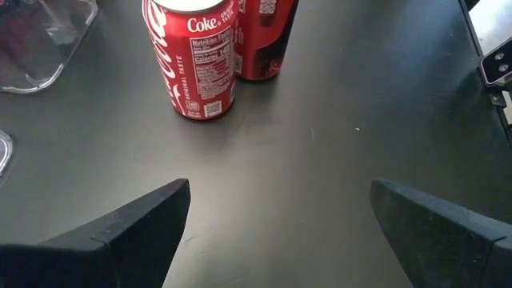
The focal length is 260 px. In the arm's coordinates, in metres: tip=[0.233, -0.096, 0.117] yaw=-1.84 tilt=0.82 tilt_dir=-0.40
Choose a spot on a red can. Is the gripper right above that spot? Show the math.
Red can: at (190, 25)
Where the gripper would land: (249, 234)
Offset right in the image ≈ -0.052 m
Offset up in the image ≈ 0.108 m
Image right, in the arm's axes = (cos(yaw), sin(yaw)) = (cos(-1.84), sin(-1.84)) = (-0.266, -0.964)
Image up, in the arm's axes = (-sin(yaw), cos(yaw)) = (0.964, -0.266)
Move = offset right × image right + offset up × image up = -0.052 × (-0.266, -0.964) + 0.108 × (0.964, -0.266) = (0.118, 0.021) m
New position = tip + move = (0.233, -0.096) + (0.118, 0.021) = (0.351, -0.075) m
Distance to move = √(0.118² + 0.021²) = 0.120 m
Lined up (within 0.02 m)? 0.120 ≥ 0.02, so no
